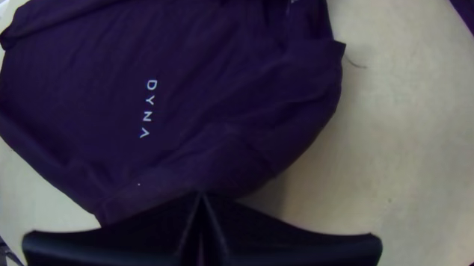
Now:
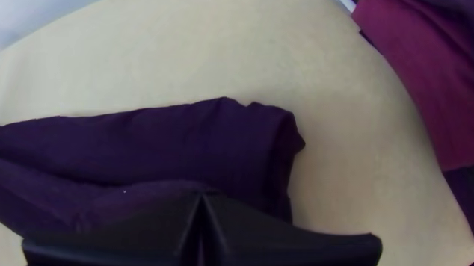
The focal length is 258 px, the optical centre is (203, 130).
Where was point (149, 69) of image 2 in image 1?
out of view
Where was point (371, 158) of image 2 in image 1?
out of view
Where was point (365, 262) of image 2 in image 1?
on the gripper
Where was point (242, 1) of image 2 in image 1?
out of view
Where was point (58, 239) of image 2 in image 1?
on the gripper
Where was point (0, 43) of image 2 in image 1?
out of view
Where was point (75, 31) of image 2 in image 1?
out of view
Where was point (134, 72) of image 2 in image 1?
out of view
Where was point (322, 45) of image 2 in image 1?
out of view
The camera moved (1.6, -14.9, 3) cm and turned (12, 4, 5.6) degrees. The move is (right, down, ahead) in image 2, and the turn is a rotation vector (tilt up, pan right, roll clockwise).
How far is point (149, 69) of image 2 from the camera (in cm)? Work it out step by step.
Match in image 1: out of view, so can't triangulate
Depth ≈ 28.8 cm
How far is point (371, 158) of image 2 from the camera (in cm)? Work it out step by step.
Match in image 1: out of view, so can't triangulate
Depth ≈ 17.7 cm
